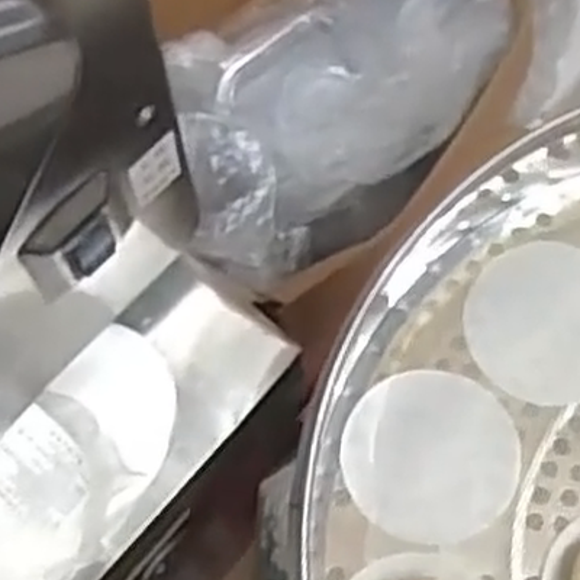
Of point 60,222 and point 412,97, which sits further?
point 412,97

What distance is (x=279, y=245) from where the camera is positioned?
0.91m

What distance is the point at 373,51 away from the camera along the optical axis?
908 millimetres

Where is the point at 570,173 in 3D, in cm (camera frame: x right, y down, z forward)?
(16.8, -7.0, 63.5)

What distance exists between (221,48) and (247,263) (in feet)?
0.57

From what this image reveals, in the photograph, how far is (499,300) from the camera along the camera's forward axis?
0.61 m

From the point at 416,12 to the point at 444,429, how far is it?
47.1 cm

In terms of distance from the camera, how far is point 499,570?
55.2 cm

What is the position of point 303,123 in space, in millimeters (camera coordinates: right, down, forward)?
(12, -136, 890)

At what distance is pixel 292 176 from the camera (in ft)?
2.91

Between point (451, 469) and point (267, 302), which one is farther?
point (267, 302)

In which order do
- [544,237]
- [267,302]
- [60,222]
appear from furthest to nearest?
[267,302]
[544,237]
[60,222]

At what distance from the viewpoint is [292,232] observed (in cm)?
92.0

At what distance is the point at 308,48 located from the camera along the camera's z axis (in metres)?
0.90

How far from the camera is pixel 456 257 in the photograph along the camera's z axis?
2.031 ft

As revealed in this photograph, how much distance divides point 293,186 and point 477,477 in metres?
0.38

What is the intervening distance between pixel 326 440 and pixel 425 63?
447 millimetres

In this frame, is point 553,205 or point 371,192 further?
point 371,192

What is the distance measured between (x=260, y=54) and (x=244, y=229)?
0.14 m

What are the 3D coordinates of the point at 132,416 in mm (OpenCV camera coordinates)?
(-86, 70, 591)

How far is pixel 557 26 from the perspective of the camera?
1197 millimetres

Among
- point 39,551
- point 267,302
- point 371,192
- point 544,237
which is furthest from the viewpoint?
point 371,192

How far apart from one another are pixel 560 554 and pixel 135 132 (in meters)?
0.31
